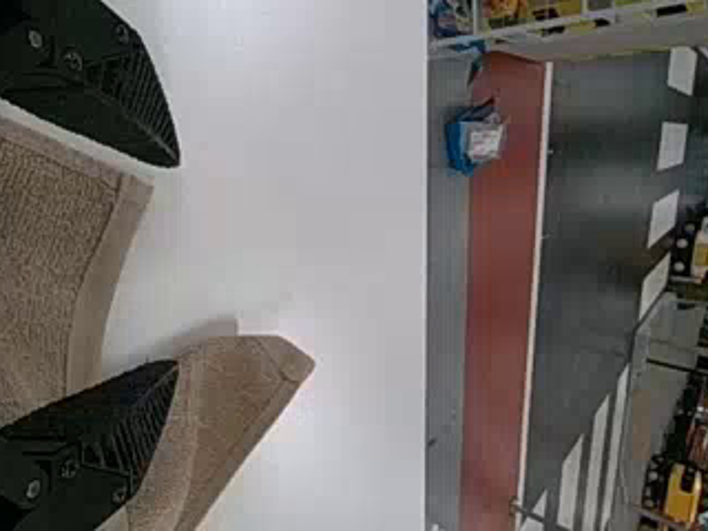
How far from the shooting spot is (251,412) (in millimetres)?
258

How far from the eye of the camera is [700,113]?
743.5 centimetres

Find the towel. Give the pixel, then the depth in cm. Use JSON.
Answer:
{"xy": [32, 255], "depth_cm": 19.5}

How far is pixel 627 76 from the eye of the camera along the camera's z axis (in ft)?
12.885

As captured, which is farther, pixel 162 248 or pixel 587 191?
pixel 587 191

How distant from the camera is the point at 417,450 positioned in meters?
0.459

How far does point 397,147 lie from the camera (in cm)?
36.8

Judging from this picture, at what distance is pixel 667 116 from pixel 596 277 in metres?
2.842

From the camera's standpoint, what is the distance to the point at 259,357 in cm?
26.2

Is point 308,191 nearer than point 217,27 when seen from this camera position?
No

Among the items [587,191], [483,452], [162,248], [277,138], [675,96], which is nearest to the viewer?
[162,248]

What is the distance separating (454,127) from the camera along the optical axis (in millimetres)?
1881

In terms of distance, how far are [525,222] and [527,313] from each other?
58.5 cm

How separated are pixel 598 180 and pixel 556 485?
249.2 centimetres

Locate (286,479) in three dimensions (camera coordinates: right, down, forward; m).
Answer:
(-0.048, 0.150, 0.337)

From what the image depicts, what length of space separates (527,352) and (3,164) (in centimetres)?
313.3

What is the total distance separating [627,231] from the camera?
4.687 meters

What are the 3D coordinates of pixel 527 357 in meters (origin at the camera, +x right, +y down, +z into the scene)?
(1.096, 0.580, 3.011)
